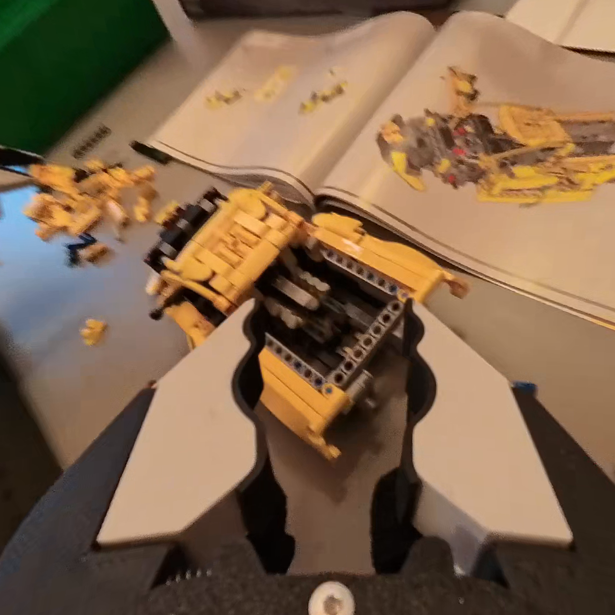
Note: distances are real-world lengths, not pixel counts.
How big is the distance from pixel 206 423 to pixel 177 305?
0.203m

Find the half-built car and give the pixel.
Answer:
(277, 263)

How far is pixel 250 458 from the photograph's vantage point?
2.88 inches

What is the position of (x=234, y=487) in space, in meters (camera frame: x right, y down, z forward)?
(-0.013, 0.033, 0.067)

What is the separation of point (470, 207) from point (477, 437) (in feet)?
0.713

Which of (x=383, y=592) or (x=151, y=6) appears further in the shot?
(x=151, y=6)

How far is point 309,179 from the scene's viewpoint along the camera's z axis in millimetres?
309

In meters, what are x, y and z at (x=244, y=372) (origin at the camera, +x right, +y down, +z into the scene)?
(-0.016, 0.017, 0.099)

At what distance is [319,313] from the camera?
9.15 inches

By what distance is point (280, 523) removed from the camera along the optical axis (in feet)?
0.684

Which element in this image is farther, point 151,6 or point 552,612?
point 151,6

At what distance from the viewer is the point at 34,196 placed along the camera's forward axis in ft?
1.658

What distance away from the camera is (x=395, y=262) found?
0.689 feet

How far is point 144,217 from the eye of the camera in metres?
0.403

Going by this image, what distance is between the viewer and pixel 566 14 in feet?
1.037

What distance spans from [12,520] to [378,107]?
15.91 inches

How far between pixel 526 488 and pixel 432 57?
33.4cm
